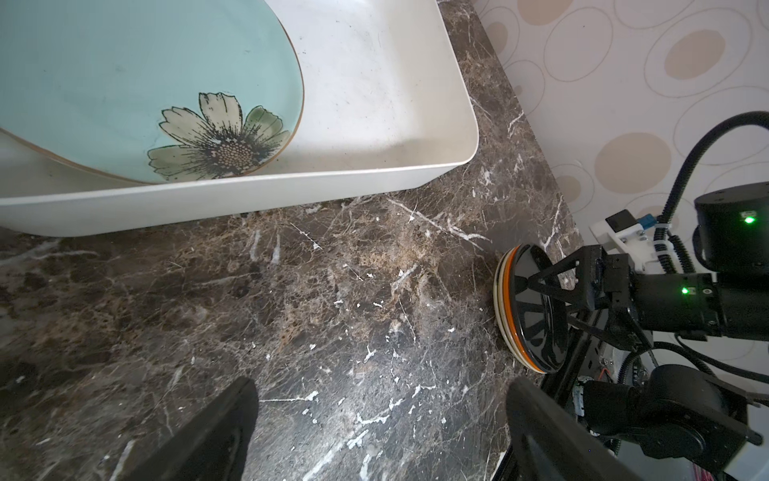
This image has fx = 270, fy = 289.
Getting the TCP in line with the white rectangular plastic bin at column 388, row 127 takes 0.013m to the right and 0.057m up.
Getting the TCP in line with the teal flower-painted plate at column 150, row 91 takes 0.162m to the left and 0.091m up.
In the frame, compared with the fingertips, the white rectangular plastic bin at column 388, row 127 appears higher.
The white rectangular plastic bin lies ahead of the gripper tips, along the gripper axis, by 0.277m.
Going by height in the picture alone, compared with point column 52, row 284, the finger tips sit lower.
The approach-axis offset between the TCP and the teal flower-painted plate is 0.157m.
